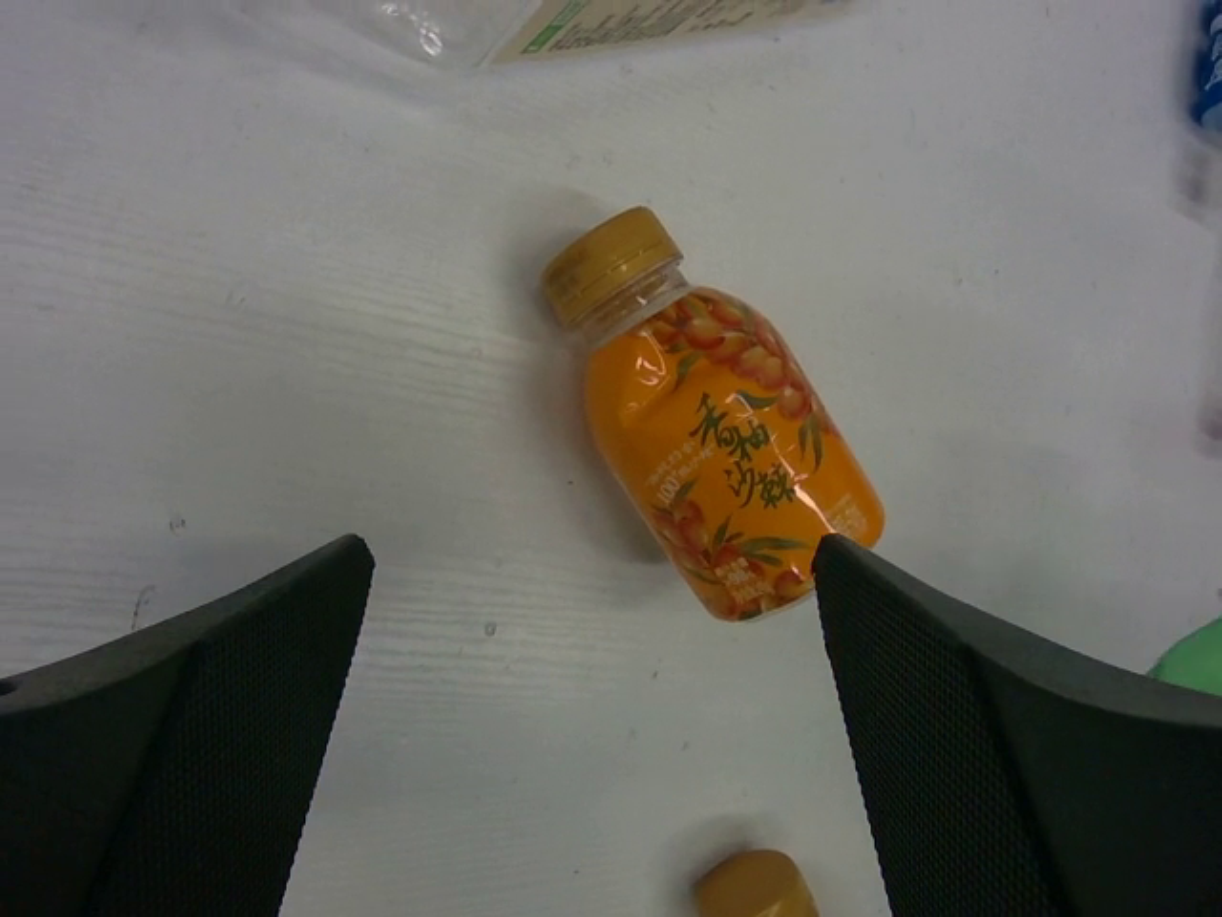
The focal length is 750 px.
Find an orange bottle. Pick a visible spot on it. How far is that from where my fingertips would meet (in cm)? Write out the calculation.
Where the fingertips would meet: pixel (582, 587), depth: about 14.8 cm
Orange bottle: pixel (711, 425), depth: about 19.7 cm
Forward = object depth - fingertip depth = 19.7 - 14.8 = 4.9 cm
Right of the fingertips: about 3.1 cm
Down from the fingertips: about -3.5 cm
Straight-line distance = sqrt(forward^2 + right^2 + down^2) = sqrt(4.9^2 + 3.1^2 + (-3.5)^2) = 6.8 cm
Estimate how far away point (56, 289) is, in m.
0.17
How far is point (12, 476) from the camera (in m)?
0.17
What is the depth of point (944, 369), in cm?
32.1
